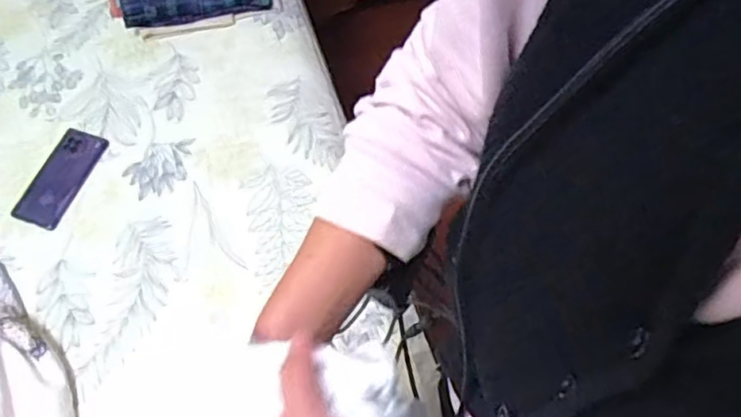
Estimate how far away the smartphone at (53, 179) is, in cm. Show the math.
Edge pixels: (89, 133), (31, 224)
Actual size parallel to the image plane ≈ 17.0 cm
Size in the image = √((89 - 31)² + (224 - 133)²) = 108 px
Focal length ≈ 620 px
Depth = focal length · actual size / size in the image = 620 · 17.0 / 108 = 97.6 cm
